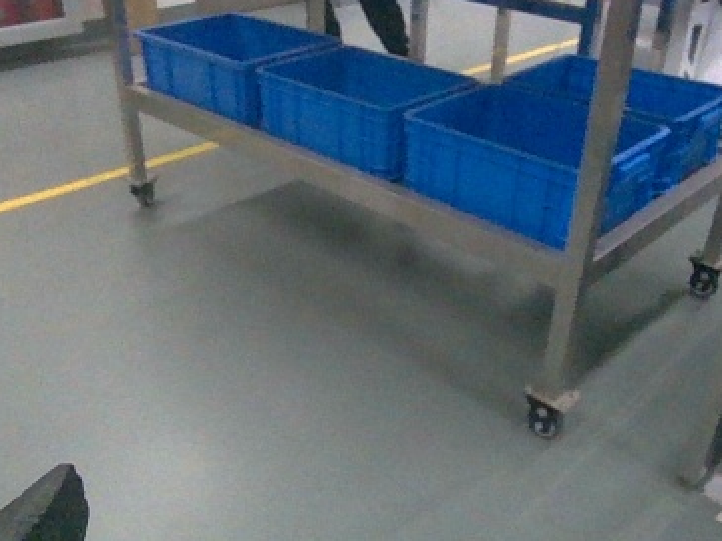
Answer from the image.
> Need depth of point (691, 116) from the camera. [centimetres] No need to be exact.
around 166 cm
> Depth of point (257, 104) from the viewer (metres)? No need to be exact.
around 2.00 m
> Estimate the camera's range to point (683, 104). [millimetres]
around 1879 mm
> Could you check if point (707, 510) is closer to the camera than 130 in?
yes
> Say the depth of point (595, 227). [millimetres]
around 1377 mm
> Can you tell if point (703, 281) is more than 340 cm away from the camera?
no
